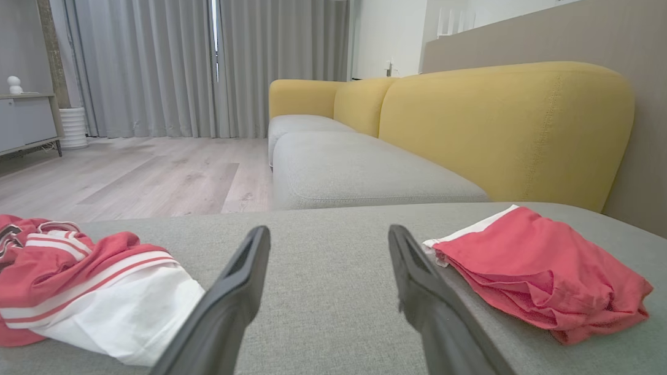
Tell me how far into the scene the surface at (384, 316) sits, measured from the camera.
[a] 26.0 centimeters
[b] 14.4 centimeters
a
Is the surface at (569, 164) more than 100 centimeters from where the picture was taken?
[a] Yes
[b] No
b
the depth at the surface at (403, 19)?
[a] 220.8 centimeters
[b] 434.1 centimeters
a
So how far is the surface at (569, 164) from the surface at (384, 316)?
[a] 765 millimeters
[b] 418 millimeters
a
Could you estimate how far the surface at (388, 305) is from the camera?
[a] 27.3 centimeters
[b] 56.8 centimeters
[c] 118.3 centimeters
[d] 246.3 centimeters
a
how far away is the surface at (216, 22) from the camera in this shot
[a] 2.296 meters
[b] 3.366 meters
b
